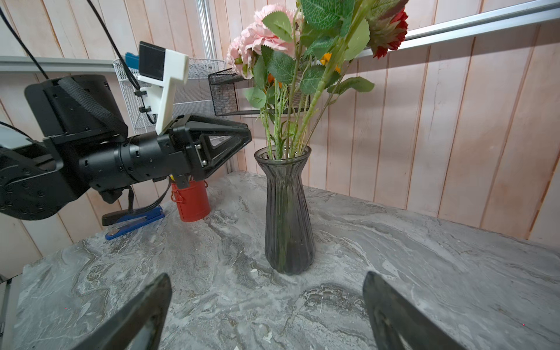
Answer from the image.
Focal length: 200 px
- Side offset from my fingertips to the vase @ (288, 235) in meters? Round it.
- right: 0.03 m
- With 0.093 m more along my pointing direction, would I still be short of the vase @ (288, 235)? Write 1 for yes and 0 for no.
- 1
